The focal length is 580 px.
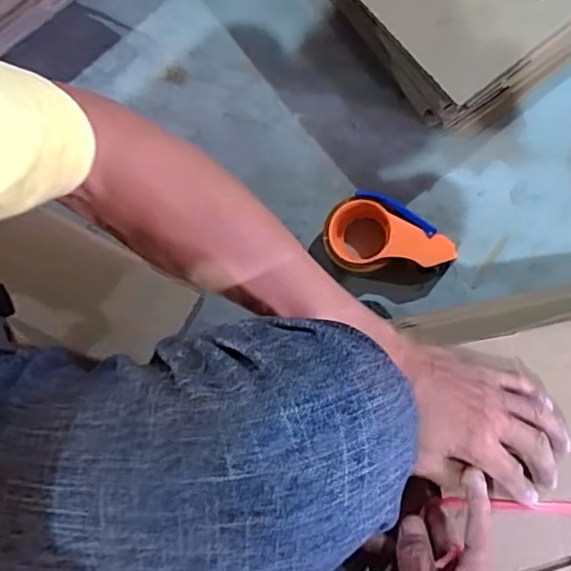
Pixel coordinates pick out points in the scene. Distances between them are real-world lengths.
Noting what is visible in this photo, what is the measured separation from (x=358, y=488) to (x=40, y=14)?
2.006ft

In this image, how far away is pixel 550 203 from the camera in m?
0.702

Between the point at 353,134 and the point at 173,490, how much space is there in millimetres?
587

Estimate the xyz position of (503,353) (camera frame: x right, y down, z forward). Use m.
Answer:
(0.191, 0.059, 0.487)

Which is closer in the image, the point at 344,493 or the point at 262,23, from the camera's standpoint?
the point at 344,493

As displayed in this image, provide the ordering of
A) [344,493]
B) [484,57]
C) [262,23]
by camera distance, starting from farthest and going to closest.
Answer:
[262,23] → [484,57] → [344,493]

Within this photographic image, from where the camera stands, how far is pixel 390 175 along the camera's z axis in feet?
2.414

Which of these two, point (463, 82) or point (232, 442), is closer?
point (232, 442)

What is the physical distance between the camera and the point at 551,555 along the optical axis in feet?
1.495

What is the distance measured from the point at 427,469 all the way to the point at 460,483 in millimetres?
28

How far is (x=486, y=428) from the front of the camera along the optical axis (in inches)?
16.50

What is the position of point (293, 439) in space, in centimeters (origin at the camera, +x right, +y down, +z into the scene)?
(0.5, 5.9, 23.6)

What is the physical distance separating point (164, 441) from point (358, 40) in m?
0.651

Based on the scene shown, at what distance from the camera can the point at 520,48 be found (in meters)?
0.588

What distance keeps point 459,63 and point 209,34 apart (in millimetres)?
356

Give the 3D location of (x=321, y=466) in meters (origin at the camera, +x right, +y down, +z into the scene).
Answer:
(0.016, 0.070, 0.235)

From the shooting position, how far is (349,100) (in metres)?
0.757

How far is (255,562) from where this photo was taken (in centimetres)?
25.4

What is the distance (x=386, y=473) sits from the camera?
245 millimetres

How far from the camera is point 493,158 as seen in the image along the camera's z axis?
2.358 ft

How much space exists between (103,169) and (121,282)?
28.4 centimetres

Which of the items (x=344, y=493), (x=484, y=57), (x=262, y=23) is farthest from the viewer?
(x=262, y=23)
